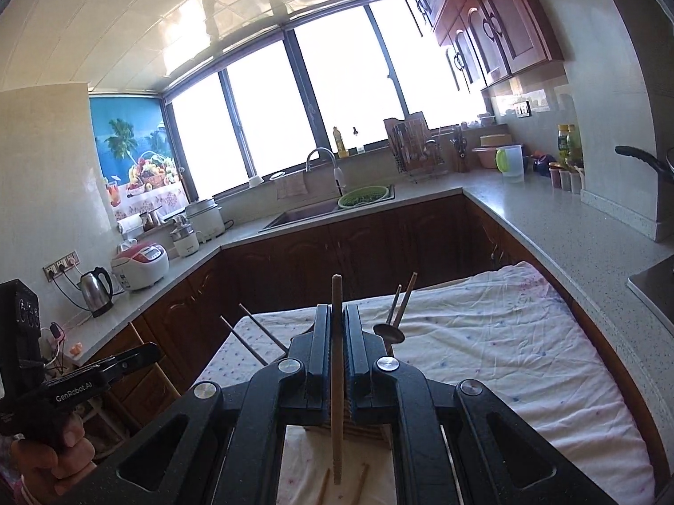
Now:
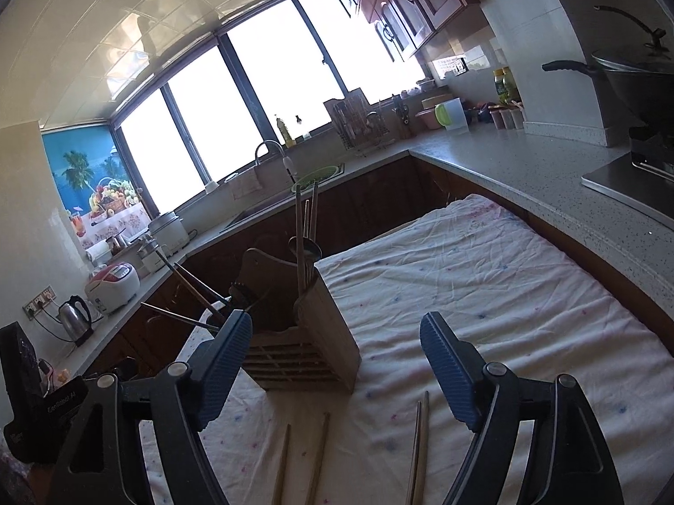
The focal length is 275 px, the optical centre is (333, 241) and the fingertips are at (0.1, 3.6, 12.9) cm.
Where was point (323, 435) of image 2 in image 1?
[360, 484]
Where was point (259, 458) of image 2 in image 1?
[295, 494]
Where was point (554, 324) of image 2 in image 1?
[572, 419]
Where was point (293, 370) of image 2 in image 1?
[337, 417]
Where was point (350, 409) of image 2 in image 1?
[388, 465]
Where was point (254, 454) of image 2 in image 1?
[289, 489]
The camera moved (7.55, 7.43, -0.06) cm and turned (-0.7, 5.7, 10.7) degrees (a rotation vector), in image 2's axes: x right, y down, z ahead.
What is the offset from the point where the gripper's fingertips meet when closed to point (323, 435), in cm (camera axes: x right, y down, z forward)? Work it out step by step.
In image 1: (360, 484)
Lens distortion: too large to triangulate
Estimated depth ≈ 24.5 cm
Right of the camera ≈ -1.1 cm
Down from the camera ≈ 21.2 cm
From the fingertips = (right, down, depth) − fingertips = (-1.1, 21.2, 24.5) − (0.1, 3.6, 12.9) = (-1.2, 17.6, 11.6) cm
If I closed now, would that point be between the fingertips? no
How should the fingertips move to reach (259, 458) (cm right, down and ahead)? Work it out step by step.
In image 1: (295, 494)
Lens distortion: too large to triangulate
Estimated depth ≈ 23.6 cm
Right of the camera ≈ -8.6 cm
Down from the camera ≈ 25.4 cm
From the fingertips = (right, down, depth) − fingertips = (-8.6, 25.4, 23.6) − (0.1, 3.6, 12.9) = (-8.7, 21.8, 10.7) cm
If I closed now, would that point be between the fingertips? no
